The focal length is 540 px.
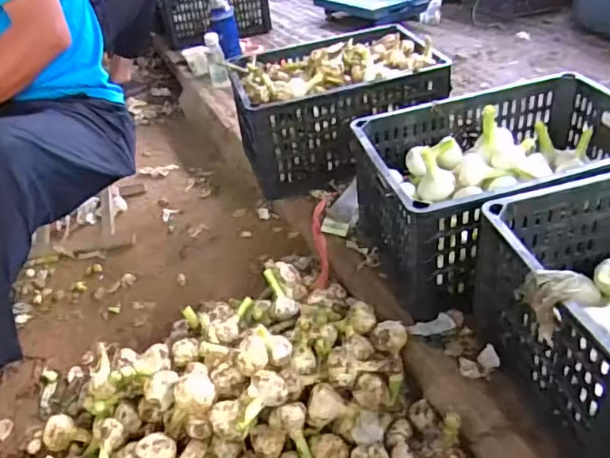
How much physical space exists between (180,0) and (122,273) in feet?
5.73

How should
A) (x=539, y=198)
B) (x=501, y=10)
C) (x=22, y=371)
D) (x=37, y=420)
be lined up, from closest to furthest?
(x=539, y=198)
(x=37, y=420)
(x=22, y=371)
(x=501, y=10)

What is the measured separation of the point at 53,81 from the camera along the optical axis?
110.3 cm

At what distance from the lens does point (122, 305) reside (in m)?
1.19

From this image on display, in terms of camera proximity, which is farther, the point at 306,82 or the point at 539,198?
the point at 306,82

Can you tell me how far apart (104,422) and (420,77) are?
921 millimetres

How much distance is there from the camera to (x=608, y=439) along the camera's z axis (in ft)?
1.94

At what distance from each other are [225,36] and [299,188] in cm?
98.8

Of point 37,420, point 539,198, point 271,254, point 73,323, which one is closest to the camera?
point 539,198

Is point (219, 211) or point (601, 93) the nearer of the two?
point (601, 93)

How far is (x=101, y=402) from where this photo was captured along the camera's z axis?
0.83 m

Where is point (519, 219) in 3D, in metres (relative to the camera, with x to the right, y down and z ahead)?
(0.303, -0.013, 0.758)

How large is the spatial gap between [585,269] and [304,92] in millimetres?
664

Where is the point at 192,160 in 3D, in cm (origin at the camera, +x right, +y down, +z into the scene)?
(-38.1, -23.3, 181.7)

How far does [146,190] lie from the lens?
1.61 metres

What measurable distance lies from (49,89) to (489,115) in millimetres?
869

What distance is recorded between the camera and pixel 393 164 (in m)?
1.05

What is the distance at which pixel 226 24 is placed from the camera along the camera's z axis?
1986 mm

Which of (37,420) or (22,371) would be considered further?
(22,371)

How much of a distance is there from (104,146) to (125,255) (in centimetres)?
30.9

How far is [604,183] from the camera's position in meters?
0.76

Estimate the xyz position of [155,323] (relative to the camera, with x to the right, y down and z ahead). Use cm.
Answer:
(-30.9, 19.6, 110.8)

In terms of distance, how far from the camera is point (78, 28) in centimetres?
116.4
